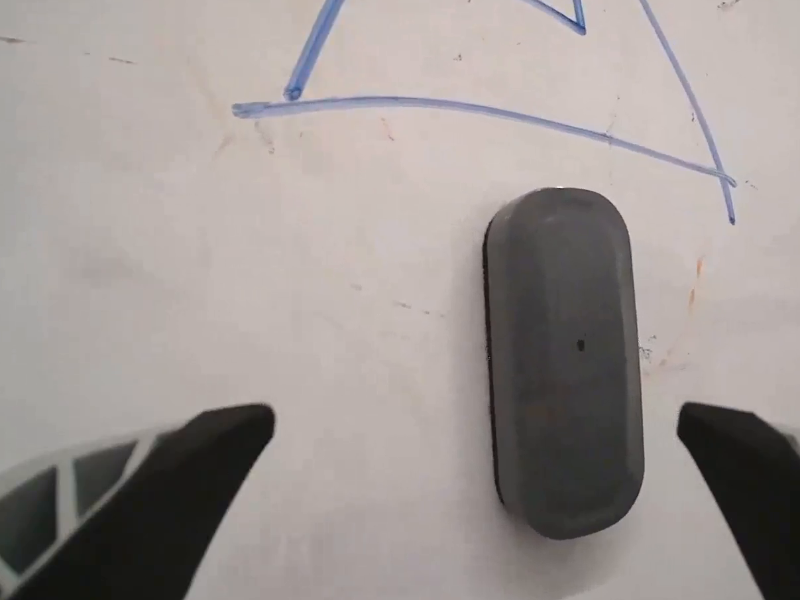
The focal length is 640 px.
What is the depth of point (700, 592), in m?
0.273
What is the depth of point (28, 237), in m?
0.168
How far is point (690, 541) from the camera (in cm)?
27.4
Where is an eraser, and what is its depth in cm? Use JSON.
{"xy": [563, 368], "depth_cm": 22.2}
